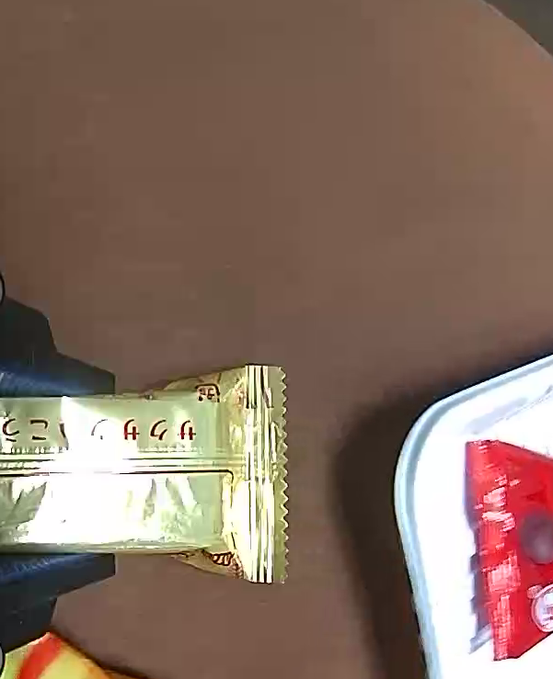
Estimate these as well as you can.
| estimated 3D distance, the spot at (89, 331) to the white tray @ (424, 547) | 0.11 m. |
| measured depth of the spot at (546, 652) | 0.23 m. |
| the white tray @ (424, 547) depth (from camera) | 0.14 m. |
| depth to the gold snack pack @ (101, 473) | 0.10 m. |
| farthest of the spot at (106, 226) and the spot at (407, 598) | The spot at (407, 598). |
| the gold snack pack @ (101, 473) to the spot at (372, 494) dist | 0.10 m. |
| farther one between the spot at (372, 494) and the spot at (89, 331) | The spot at (372, 494). |
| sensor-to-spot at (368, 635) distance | 0.17 m. |
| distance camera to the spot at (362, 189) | 0.19 m. |
